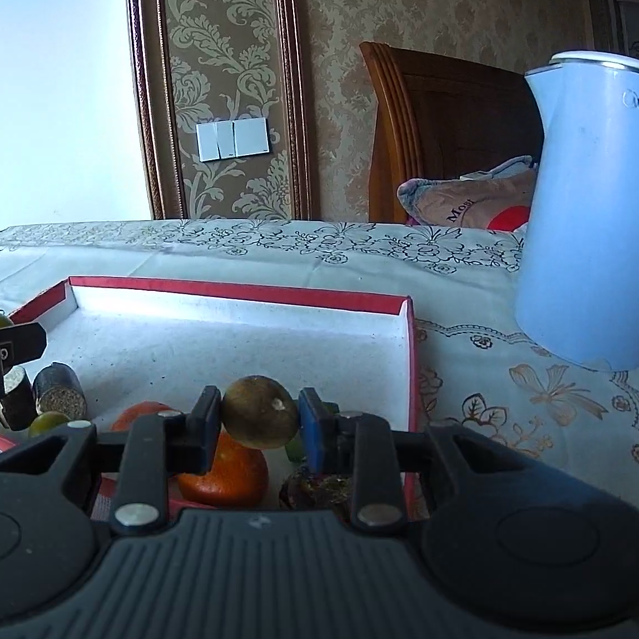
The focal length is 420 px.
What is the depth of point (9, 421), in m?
0.231
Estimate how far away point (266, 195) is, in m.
1.033
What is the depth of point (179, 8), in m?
0.767
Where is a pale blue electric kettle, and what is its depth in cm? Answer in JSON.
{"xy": [603, 260], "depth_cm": 22.0}
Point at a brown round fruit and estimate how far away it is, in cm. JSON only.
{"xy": [259, 413], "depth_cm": 13.1}
